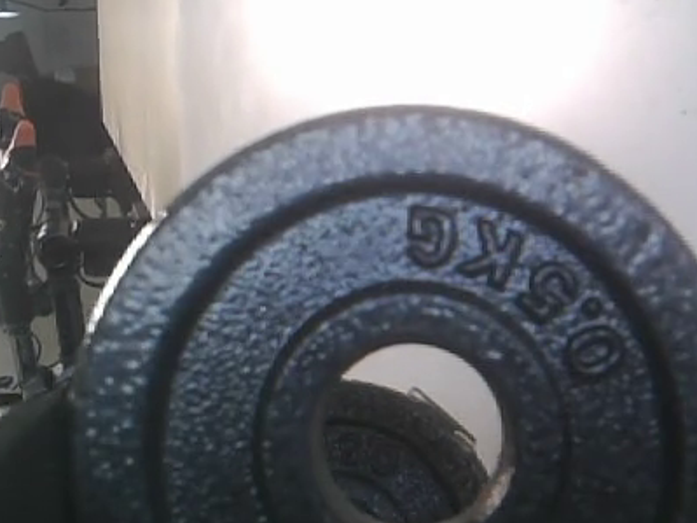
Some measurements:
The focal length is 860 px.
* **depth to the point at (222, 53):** 31.5 in
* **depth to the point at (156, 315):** 3.6 in
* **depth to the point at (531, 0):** 12.1 in
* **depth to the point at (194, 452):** 3.6 in
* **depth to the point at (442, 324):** 3.6 in
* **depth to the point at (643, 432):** 3.7 in
